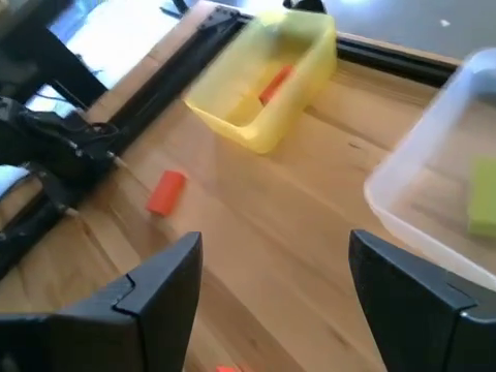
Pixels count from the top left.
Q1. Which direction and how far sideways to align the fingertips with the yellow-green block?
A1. Right 7.5 inches

